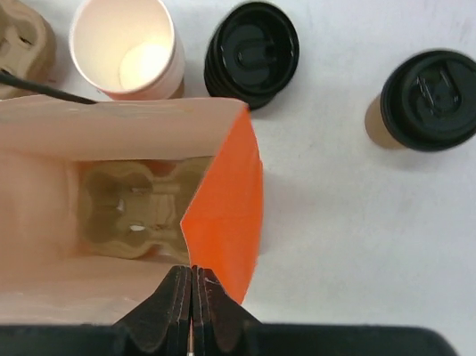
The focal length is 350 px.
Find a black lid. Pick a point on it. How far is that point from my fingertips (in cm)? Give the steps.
Where the fingertips would meet: pixel (185, 256), depth ≈ 14.9 cm
Black lid: pixel (430, 95), depth ≈ 29.4 cm
Ahead = object depth - fingertip depth = 29.4 - 14.9 = 14.5 cm
Right of the fingertips ≈ 20.5 cm
Down from the fingertips ≈ -11.8 cm
Straight-line distance = √(ahead² + right² + down²) = √(14.5² + 20.5² + (-11.8)²) = 27.7 cm
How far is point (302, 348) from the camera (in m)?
0.031
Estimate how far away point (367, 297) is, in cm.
40.5
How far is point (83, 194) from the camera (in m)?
0.385
